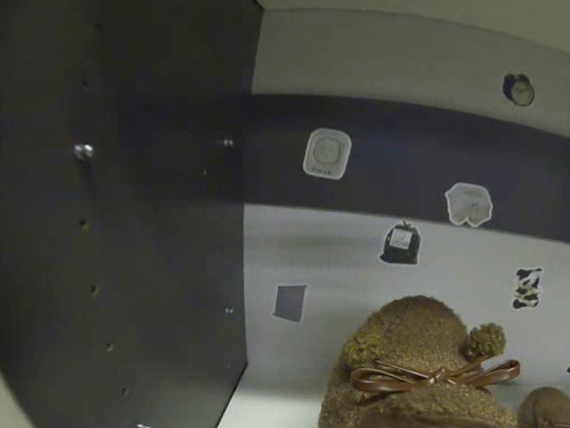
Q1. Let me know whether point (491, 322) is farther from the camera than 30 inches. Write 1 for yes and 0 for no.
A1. 0

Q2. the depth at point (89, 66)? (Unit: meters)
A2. Somewhere near 0.124 meters.

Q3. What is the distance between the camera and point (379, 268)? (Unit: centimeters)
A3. 34.1 centimeters, roughly.

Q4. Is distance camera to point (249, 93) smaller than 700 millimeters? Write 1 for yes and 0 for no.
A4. 1

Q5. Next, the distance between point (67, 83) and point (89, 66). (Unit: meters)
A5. About 0.016 meters.

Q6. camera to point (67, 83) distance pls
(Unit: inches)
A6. Looks like 4.5 inches.

